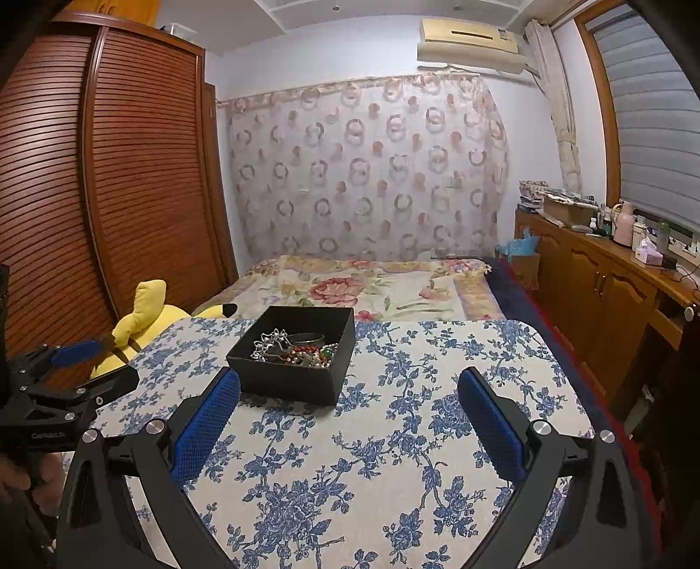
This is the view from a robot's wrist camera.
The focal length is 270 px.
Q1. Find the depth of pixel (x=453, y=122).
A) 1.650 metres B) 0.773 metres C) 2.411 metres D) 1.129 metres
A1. A

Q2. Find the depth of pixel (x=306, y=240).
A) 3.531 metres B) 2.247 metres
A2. B

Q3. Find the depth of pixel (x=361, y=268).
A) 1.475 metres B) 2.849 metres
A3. A

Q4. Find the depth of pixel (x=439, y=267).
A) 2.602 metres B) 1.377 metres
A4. B

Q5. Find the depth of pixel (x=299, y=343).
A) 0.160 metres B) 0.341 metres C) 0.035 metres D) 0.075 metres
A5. B

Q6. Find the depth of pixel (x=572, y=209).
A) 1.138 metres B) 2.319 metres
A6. A

